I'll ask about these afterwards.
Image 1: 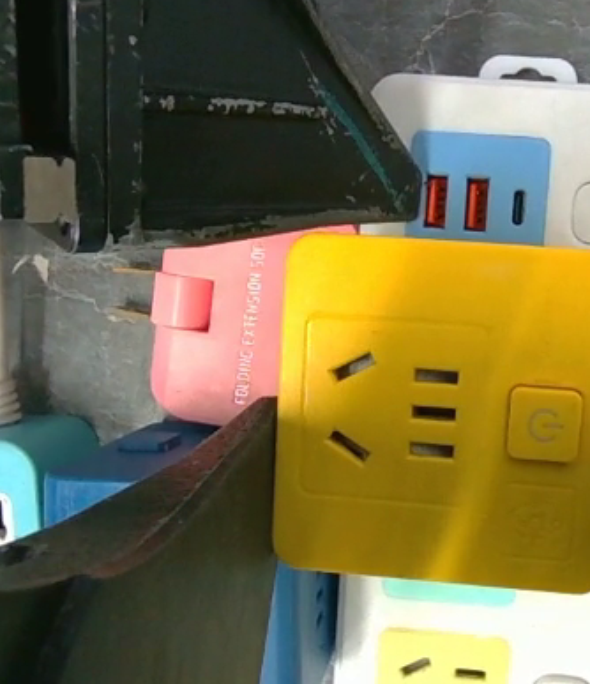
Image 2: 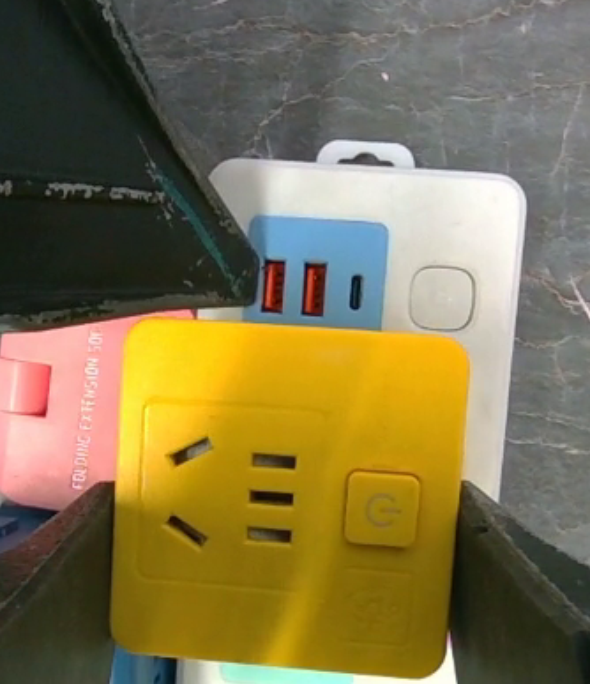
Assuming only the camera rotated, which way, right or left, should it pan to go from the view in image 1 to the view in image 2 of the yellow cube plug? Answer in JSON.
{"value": "right"}
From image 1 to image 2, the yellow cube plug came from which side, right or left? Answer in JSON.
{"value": "right"}
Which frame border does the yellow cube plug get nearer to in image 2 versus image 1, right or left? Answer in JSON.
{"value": "left"}
